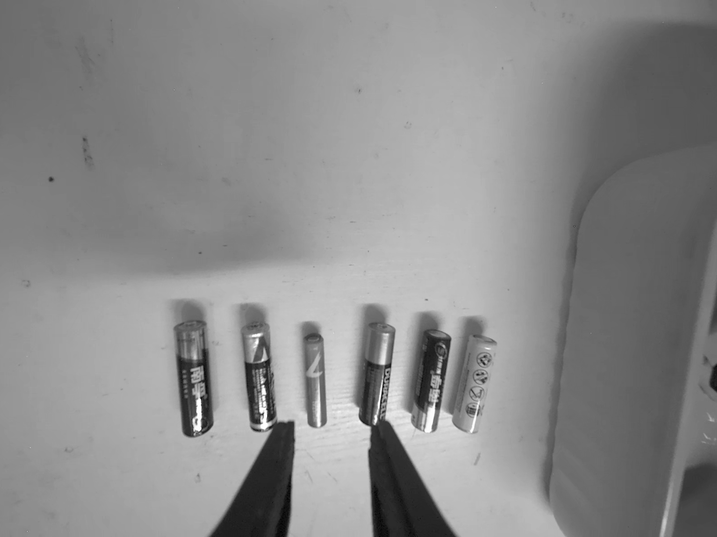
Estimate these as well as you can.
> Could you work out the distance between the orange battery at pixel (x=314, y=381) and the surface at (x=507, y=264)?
About 0.120 m.
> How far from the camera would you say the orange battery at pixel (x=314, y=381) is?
About 0.149 m.
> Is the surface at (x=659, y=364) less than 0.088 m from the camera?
No.
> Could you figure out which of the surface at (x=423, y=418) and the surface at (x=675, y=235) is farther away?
The surface at (x=423, y=418).
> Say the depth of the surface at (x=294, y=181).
About 0.141 m.
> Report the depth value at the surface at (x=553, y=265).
About 0.181 m.
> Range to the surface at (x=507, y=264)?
About 0.174 m.
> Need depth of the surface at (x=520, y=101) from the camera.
About 0.162 m.
